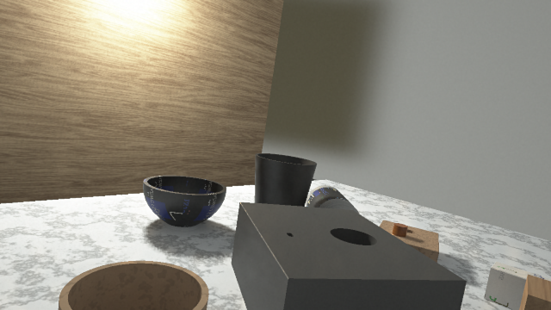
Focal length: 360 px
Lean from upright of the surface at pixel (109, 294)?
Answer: 2°
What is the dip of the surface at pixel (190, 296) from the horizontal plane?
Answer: 89°
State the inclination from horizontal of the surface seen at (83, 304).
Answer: 88°
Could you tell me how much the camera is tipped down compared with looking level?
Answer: 6°
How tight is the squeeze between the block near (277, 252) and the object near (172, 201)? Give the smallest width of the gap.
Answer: 8.3 centimetres
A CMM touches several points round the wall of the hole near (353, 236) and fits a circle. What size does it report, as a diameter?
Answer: 4.1 centimetres
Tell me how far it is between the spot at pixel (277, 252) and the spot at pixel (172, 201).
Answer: 22.1 centimetres
